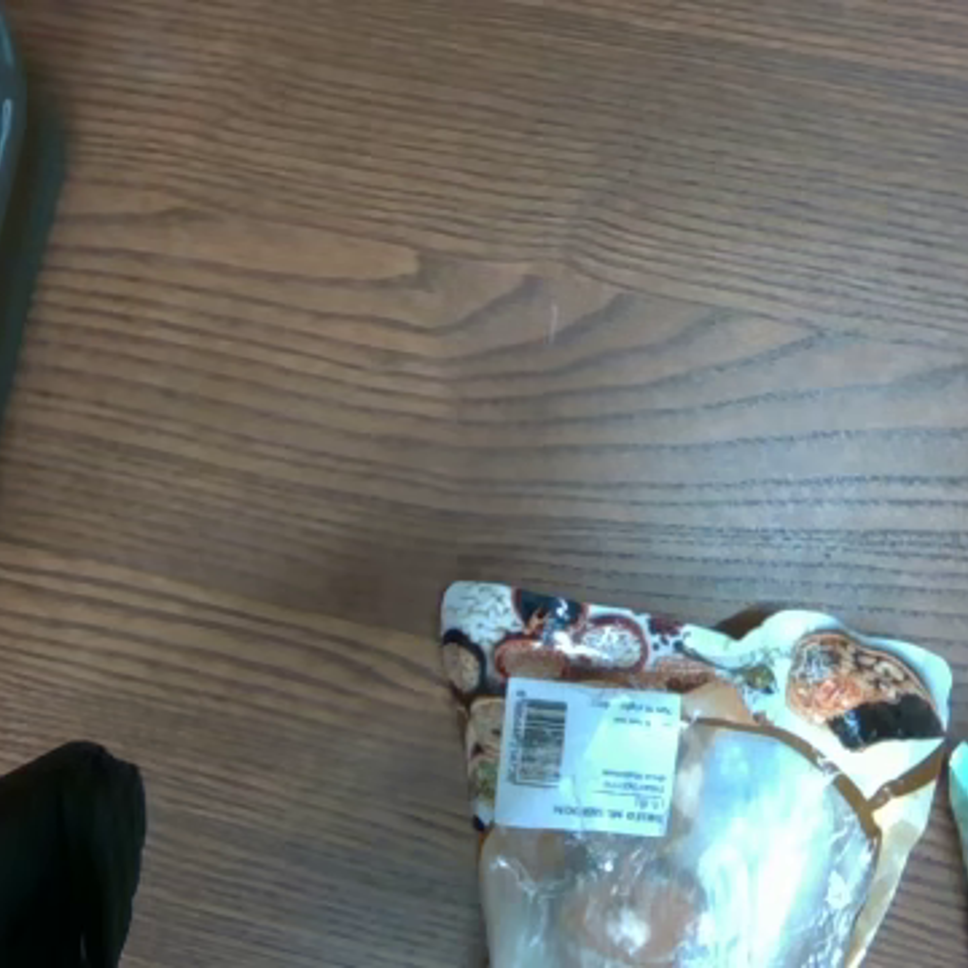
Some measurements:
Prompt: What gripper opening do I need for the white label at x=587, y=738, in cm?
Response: It measures about 4.6 cm.

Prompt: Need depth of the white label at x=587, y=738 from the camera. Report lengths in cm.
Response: That's 24.0 cm.

